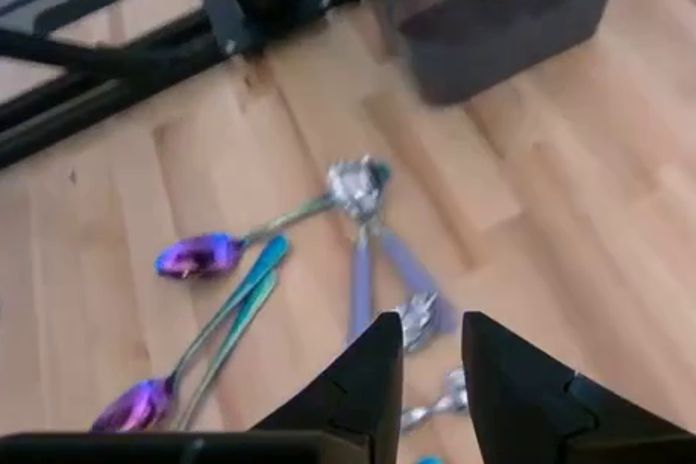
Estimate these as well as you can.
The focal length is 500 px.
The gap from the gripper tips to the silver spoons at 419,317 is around 24.4 centimetres.
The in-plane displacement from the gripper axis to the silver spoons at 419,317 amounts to 0.8 centimetres right and 11.6 centimetres down.
